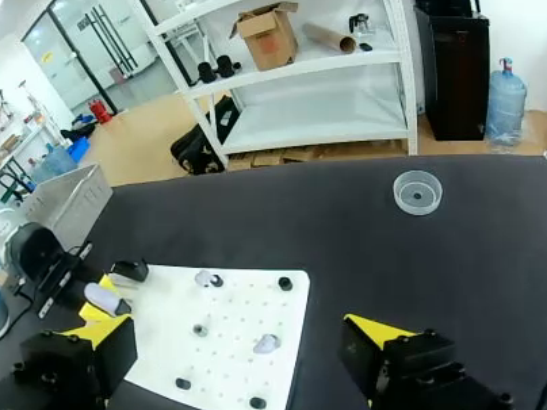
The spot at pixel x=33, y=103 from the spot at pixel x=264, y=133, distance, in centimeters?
The real-world distance between the spot at pixel x=33, y=103 and the spot at pixel x=264, y=133 is approximately 373.2 cm.
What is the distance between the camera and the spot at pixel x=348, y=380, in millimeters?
Looking through the camera, the spot at pixel x=348, y=380 is about 205 mm away.
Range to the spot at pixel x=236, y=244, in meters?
The spot at pixel x=236, y=244 has a depth from the camera of 0.354 m.
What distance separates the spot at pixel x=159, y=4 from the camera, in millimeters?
From where the picture was taken, the spot at pixel x=159, y=4 is about 2262 mm away.
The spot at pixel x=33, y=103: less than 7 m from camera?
yes
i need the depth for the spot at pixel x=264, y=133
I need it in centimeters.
The camera sees the spot at pixel x=264, y=133 at a depth of 168.4 cm.
